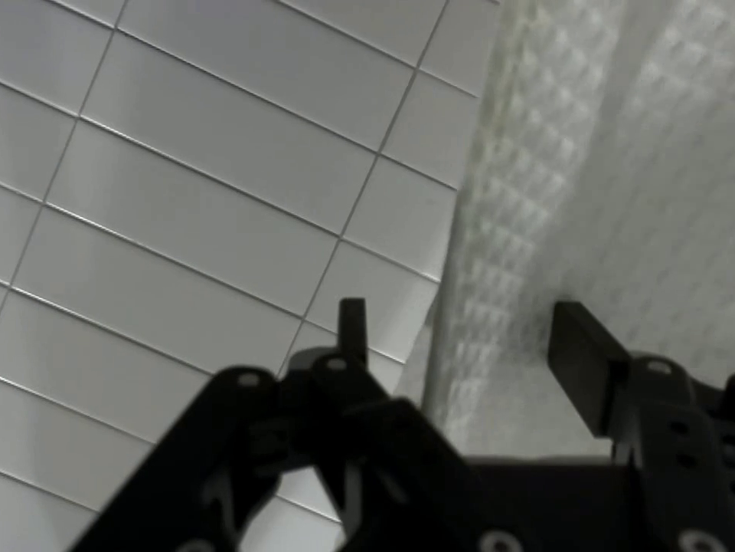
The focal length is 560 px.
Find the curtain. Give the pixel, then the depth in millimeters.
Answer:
(697, 191), 169 millimeters

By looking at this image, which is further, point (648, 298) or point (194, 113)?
point (194, 113)

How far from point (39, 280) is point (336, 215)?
233 millimetres

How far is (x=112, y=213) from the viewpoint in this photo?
42.8 centimetres

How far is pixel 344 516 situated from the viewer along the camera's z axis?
11.0cm

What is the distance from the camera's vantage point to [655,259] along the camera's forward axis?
17.4cm

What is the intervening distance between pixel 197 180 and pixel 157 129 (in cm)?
4.8

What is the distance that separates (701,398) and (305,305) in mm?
334

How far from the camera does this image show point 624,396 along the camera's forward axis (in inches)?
4.80

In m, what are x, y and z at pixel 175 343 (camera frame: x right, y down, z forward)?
(-0.149, 0.052, 0.433)

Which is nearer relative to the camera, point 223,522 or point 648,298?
point 223,522

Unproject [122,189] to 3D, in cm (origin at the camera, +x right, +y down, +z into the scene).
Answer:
(-18.7, -6.6, 42.7)

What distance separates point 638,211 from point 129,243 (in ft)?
1.217

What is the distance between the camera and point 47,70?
41.9cm

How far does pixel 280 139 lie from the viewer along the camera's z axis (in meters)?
0.428

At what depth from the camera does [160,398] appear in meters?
0.432

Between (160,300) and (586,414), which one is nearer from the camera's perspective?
(586,414)

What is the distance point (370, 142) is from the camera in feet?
1.411
